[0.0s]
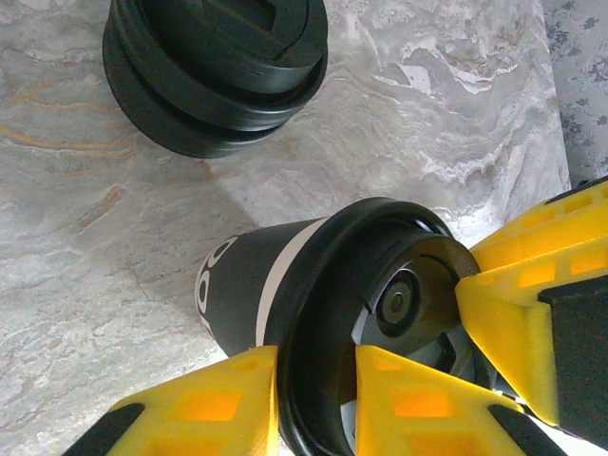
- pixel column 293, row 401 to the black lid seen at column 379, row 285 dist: 3.5 cm
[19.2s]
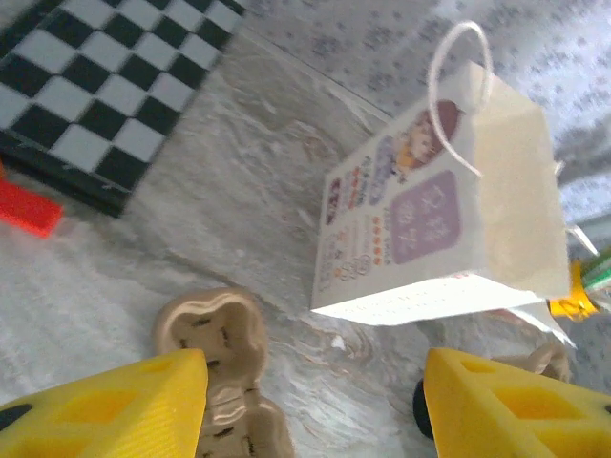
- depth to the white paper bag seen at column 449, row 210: 31.7 cm
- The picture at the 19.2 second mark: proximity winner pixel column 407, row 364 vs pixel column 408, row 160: pixel column 408, row 160
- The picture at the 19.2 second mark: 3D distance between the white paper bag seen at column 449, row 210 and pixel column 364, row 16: 39.3 cm
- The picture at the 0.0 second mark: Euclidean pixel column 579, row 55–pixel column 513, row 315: 51.6 cm
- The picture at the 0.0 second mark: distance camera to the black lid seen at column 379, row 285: 9.2 cm
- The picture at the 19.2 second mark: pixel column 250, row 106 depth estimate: 54.9 cm
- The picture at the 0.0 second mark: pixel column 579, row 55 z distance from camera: 45.3 cm
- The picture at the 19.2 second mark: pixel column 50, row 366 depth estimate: 34.7 cm
